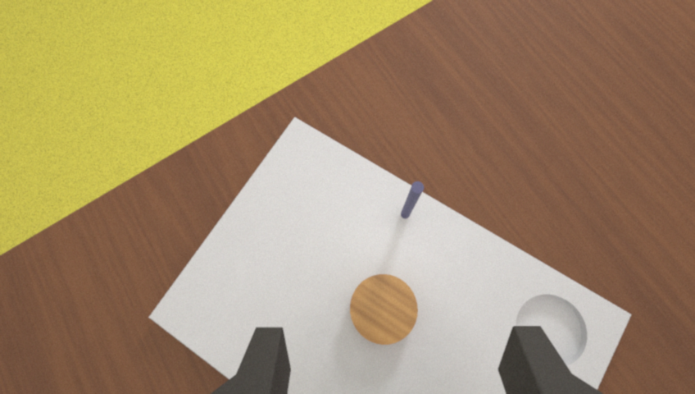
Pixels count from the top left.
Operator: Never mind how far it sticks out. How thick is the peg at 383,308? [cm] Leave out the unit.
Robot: 3.4
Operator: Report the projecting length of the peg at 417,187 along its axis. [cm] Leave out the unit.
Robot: 5.3
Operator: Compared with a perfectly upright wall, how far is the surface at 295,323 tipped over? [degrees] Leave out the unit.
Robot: 90
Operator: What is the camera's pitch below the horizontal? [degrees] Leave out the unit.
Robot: 75
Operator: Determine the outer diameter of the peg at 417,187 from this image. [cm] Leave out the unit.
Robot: 0.5
